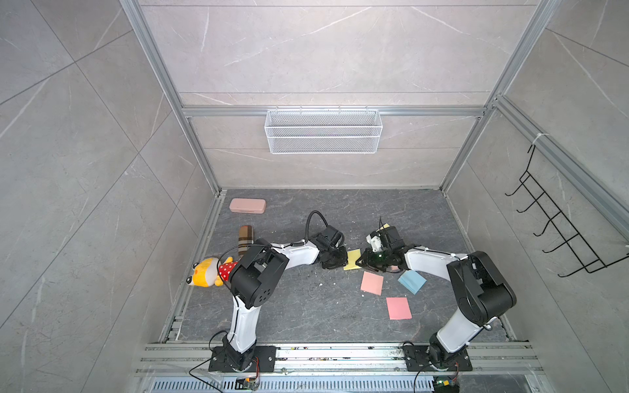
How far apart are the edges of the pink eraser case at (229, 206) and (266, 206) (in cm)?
17.5
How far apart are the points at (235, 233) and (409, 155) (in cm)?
88.0
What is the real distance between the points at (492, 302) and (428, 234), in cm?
61.3
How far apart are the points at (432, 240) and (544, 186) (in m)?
0.421
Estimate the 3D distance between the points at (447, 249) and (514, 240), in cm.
23.1
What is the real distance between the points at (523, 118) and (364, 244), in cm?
69.8
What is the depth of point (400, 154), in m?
1.111
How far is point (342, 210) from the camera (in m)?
1.148
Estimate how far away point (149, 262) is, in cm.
78.5
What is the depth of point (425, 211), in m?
1.150
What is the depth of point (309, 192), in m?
1.220
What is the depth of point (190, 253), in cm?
104.6
